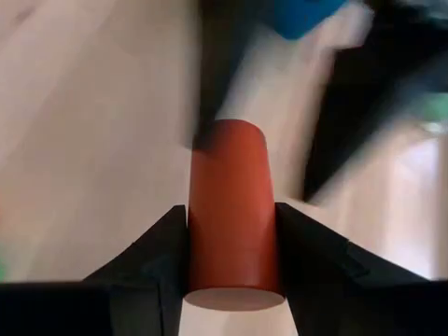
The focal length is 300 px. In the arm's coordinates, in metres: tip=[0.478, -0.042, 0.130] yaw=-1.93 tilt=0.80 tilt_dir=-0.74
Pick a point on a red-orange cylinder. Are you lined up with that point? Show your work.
Red-orange cylinder: at (231, 216)
Where the gripper would land if lowered straight down: (224, 219)
Error right in the picture ≈ -0.007 m, ignoring height (the point only appears right of the landing spot because of the viewpoint)
Error up in the picture ≈ -0.004 m
Picture right, in the arm's axes = (cos(yaw), sin(yaw)) = (cos(-1.93), sin(-1.93)) = (-0.352, -0.936)
Picture up, in the arm's axes = (-sin(yaw), cos(yaw)) = (0.936, -0.352)
Move = error right · picture right + error up · picture up = -0.007 · (-0.352, -0.936) + (-0.004) · (0.936, -0.352) = (-0.001, 0.008) m
New position = tip + move = (0.478, -0.042) + (-0.001, 0.008) = (0.477, -0.034) m
Distance to move = √((-0.001)² + 0.008²) = 0.008 m
Lined up (within 0.02 m)? 0.008 < 0.02, so yes
